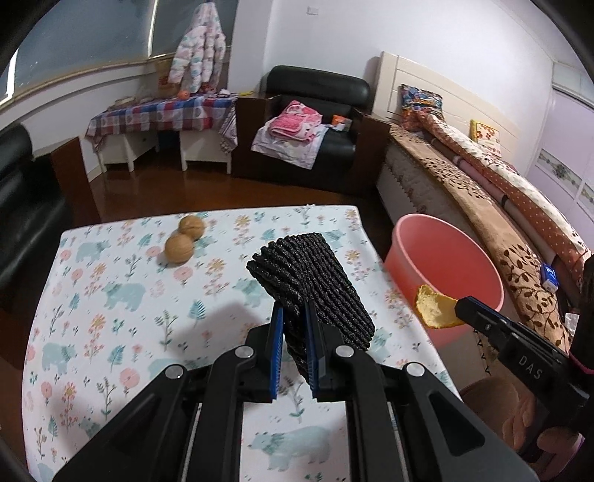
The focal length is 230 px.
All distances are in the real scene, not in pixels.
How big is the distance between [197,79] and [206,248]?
1559 mm

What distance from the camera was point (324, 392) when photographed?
64mm

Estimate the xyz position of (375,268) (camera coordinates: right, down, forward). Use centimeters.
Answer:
(10.8, 2.2, 29.2)

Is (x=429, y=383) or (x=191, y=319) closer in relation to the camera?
(x=429, y=383)

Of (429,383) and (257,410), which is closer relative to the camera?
(429,383)

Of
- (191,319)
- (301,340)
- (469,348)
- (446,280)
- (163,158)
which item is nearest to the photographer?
(301,340)

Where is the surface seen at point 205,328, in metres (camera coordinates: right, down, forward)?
(-0.088, 0.076, 0.207)

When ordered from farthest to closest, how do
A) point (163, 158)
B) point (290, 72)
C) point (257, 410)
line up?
point (163, 158), point (290, 72), point (257, 410)

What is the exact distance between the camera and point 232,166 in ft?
4.48

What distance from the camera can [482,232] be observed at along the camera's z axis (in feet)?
1.55

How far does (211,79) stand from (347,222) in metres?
1.67

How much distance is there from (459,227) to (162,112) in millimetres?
1663

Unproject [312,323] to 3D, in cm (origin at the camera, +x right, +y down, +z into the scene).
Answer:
(0.7, 3.1, 9.6)

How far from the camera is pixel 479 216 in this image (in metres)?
0.50

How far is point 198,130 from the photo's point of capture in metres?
1.21

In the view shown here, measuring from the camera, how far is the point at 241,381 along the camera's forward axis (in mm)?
66

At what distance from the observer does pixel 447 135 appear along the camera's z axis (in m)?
0.95

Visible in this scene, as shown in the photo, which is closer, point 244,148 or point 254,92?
point 244,148

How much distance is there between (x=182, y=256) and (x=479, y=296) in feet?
1.54

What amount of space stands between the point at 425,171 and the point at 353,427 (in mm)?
992

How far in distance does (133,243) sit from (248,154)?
117.5 cm

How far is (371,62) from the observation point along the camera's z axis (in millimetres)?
1314

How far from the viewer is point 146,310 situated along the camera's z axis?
204 mm
